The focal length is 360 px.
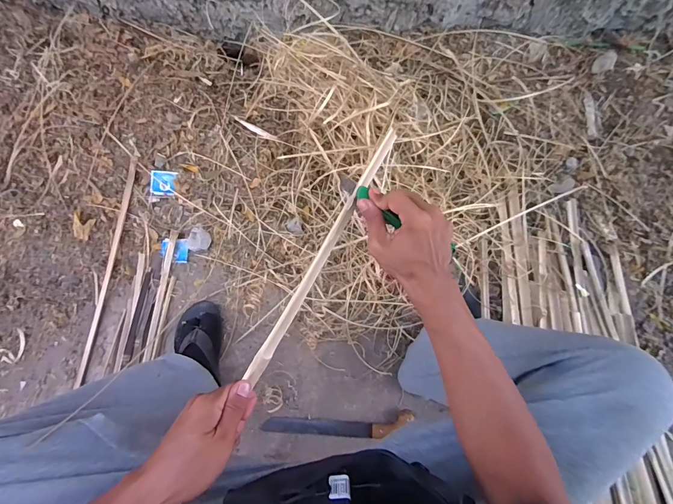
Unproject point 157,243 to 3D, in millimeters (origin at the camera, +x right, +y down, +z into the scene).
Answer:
(-439, -20, 878)

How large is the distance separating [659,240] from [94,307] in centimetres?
138.0

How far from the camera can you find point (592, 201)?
907 millimetres

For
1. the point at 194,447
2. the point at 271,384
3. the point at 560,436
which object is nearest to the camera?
the point at 194,447

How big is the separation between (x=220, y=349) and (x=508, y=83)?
96.4 cm

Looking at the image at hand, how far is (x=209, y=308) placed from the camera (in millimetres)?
835

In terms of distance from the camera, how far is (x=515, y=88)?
91.7 cm

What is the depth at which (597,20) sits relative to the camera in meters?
0.918

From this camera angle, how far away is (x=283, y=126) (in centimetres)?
92.5

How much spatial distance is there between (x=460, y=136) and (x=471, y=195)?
0.150 meters

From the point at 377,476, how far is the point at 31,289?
0.900 meters

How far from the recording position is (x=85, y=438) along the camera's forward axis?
1.308 feet

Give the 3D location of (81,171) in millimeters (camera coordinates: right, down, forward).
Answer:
(-622, -197, 873)

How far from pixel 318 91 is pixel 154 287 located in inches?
23.11

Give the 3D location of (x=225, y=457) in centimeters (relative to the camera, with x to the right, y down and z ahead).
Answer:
(-10.2, 18.9, 32.8)

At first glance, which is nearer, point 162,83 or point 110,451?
point 110,451

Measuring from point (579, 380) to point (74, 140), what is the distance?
3.611 feet

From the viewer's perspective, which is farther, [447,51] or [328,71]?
[447,51]

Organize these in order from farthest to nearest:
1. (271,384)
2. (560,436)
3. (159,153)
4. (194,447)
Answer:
(159,153) > (271,384) > (560,436) > (194,447)

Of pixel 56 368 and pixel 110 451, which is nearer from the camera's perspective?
pixel 110 451

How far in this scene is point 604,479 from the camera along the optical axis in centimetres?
39.0

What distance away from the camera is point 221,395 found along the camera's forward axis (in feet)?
1.175

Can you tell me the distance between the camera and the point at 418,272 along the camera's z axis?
15.47 inches
